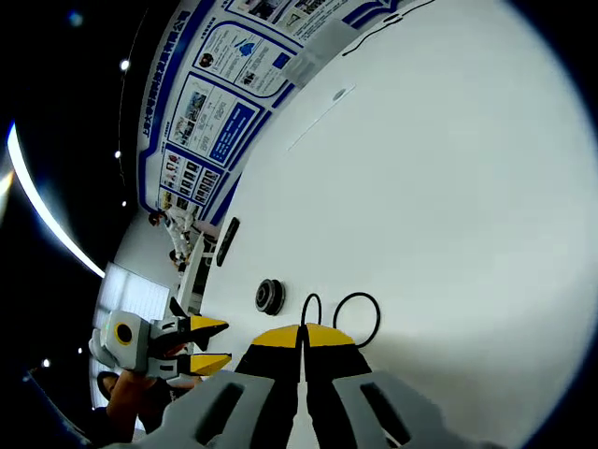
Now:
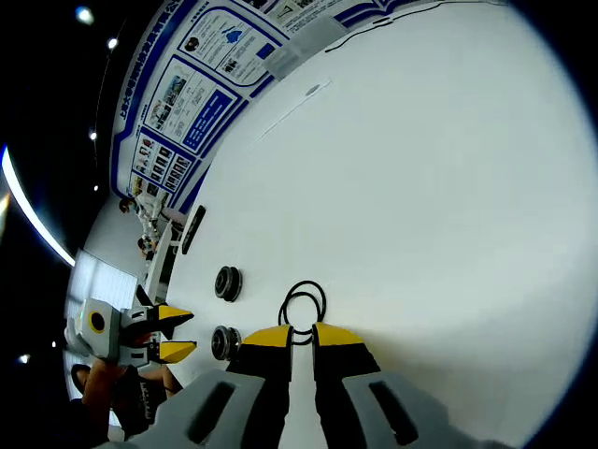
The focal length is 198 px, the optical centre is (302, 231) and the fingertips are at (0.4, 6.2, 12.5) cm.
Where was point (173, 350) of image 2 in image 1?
[205, 363]
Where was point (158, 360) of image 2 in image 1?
[189, 373]
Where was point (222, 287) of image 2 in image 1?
[265, 301]
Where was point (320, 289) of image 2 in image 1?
[374, 300]
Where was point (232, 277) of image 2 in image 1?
[274, 291]
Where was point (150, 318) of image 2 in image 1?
[182, 329]
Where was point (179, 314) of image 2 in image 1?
[213, 325]
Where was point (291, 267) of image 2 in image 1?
[327, 277]
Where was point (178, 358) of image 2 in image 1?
[211, 371]
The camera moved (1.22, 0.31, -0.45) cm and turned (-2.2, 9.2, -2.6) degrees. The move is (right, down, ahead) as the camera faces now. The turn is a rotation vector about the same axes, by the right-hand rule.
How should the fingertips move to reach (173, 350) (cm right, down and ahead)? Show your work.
In image 1: (205, 363)
Lens distortion: too large to triangulate
Estimated depth ≈ 15.1 cm
Right of the camera ≈ -14.0 cm
Down from the camera ≈ 12.8 cm
Offset = (right, down, depth) − fingertips = (-14.0, 12.8, 15.1) − (0.4, 6.2, 12.5) = (-14.4, 6.6, 2.6) cm
Between the fingers? no
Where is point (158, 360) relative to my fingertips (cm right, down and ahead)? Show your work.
In image 1: (189, 373)
Lens distortion: too large to triangulate
Estimated depth ≈ 14.4 cm
Right of the camera ≈ -16.6 cm
Down from the camera ≈ 14.8 cm
Offset = (right, down, depth) − fingertips = (-16.6, 14.8, 14.4) − (0.4, 6.2, 12.5) = (-17.0, 8.6, 1.9) cm
Between the fingers? no
